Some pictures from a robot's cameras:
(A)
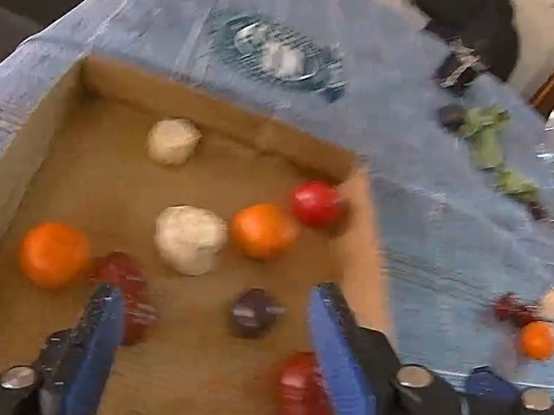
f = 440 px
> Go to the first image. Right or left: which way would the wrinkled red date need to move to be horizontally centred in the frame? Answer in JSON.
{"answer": "right"}
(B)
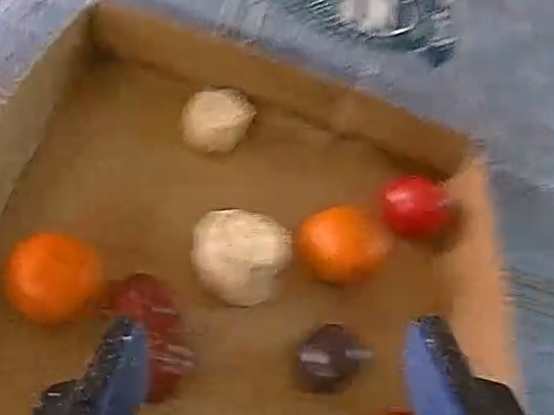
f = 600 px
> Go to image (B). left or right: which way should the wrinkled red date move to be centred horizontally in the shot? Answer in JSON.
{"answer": "right"}
